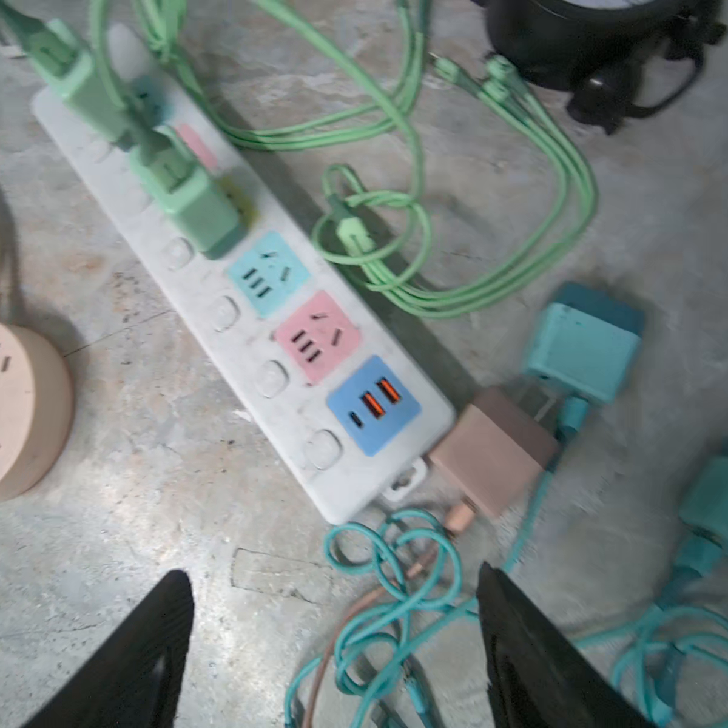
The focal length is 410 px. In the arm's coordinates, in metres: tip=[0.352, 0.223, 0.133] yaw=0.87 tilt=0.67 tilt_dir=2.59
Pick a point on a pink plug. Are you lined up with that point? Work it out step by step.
Pink plug: at (488, 460)
Where the gripper would land if it went straight down: (351, 518)
Gap right in the image ≈ 0.063 m
Gap up in the image ≈ 0.024 m
Image right, in the arm's axes = (cos(yaw), sin(yaw)) = (cos(0.87), sin(0.87)) = (0.645, 0.764)
Image up, in the arm's axes = (-sin(yaw), cos(yaw)) = (-0.764, 0.645)
Move = gap right × image right + gap up × image up = 0.063 × (0.645, 0.764) + 0.024 × (-0.764, 0.645) = (0.022, 0.064) m
Goal = tip + move = (0.352, 0.223) + (0.022, 0.064) = (0.374, 0.287) m
Distance to move = √(0.022² + 0.064²) = 0.068 m
Lined up (within 0.02 m)? 0.068 ≥ 0.02, so no
